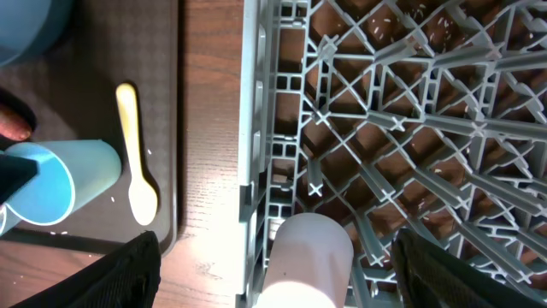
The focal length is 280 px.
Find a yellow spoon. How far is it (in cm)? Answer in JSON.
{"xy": [143, 197], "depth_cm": 32.1}
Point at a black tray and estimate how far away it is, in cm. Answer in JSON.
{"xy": [116, 47], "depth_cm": 29.7}
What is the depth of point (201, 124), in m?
0.306
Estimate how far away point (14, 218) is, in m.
0.317
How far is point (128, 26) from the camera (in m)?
0.291
